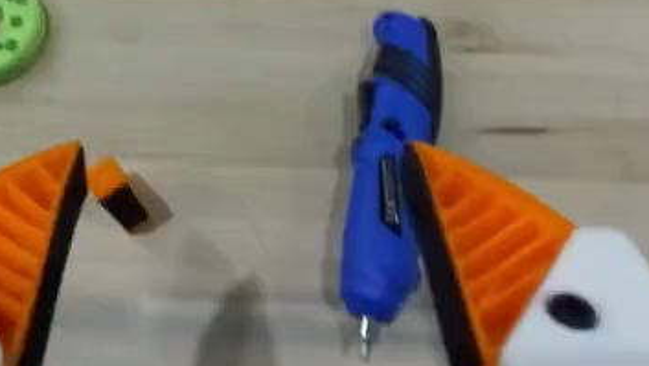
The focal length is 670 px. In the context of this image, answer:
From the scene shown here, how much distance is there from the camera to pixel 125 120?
463mm

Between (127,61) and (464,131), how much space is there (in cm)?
24.5

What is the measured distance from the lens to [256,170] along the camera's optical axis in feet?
1.51

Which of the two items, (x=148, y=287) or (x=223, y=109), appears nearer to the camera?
(x=148, y=287)

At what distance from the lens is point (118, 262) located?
0.44 m

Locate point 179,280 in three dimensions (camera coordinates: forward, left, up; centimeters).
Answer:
(43.7, 9.5, -6.3)

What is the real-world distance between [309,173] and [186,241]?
95 millimetres

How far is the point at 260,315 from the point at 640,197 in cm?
26.2

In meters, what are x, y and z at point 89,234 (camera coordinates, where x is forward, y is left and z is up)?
(0.439, 0.157, -0.035)

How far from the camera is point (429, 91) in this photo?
448mm

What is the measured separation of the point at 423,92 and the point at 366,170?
2.62 inches

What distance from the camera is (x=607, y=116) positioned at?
492 mm

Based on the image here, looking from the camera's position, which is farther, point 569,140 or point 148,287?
point 569,140

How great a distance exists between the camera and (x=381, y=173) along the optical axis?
0.42m

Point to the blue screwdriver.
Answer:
[390,173]

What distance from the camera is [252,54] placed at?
485mm

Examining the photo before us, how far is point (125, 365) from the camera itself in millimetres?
421
